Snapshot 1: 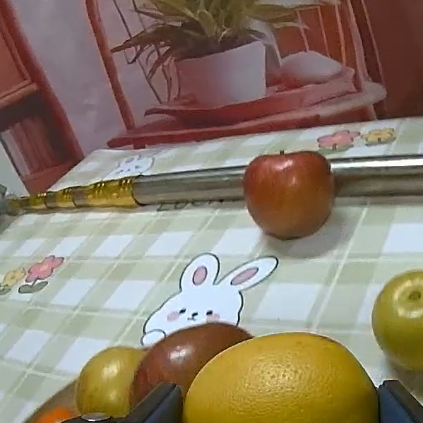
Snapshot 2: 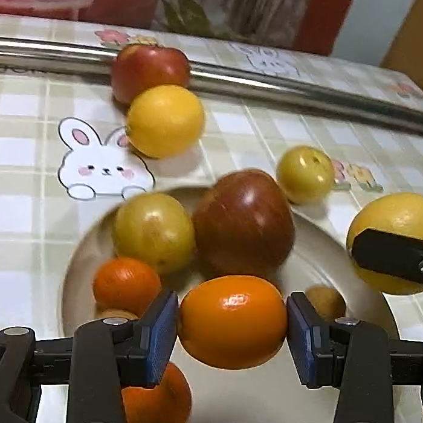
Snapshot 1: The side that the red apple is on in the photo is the right.
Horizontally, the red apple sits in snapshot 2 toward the left.
